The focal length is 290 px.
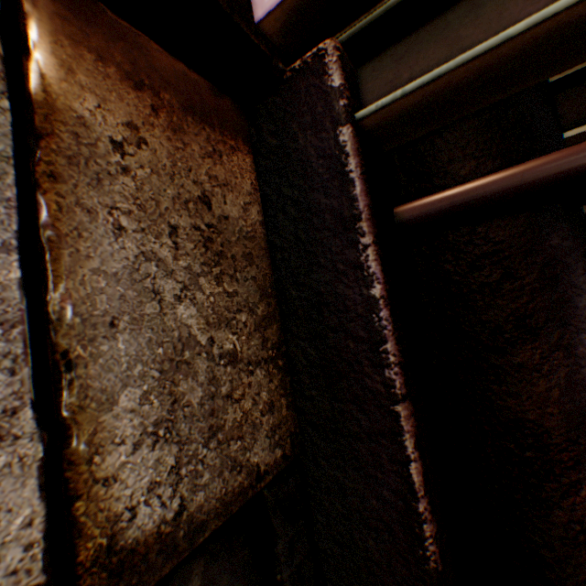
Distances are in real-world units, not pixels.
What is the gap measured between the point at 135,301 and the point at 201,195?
0.31 meters

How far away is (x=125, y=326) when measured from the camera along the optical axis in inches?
19.6

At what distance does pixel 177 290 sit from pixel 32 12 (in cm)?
50

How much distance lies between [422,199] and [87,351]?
0.92 meters

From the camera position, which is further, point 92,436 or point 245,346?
point 245,346

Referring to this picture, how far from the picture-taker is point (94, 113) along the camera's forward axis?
1.71 ft

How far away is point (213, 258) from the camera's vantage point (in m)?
0.69

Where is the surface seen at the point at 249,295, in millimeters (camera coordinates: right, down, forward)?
(-114, 6, 770)

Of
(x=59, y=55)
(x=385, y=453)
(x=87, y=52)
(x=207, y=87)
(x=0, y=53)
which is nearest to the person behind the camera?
(x=0, y=53)

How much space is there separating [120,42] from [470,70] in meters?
0.75

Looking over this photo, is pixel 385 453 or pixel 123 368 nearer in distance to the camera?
pixel 123 368

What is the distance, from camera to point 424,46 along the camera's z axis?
2.51ft

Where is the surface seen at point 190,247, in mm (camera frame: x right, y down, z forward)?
(-223, -99, 641)

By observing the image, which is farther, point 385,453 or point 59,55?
point 385,453

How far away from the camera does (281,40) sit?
2.55 feet

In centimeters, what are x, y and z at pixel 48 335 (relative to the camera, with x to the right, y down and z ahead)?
(-35, 6, 42)

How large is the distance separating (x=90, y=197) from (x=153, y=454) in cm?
44

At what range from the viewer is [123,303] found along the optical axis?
50cm

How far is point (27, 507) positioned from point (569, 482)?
1168 mm

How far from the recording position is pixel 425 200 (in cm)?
89

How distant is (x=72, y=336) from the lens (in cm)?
43

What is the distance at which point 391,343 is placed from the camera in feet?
2.27

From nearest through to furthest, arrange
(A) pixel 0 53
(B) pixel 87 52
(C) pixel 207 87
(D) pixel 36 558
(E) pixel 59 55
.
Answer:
(D) pixel 36 558 → (A) pixel 0 53 → (E) pixel 59 55 → (B) pixel 87 52 → (C) pixel 207 87
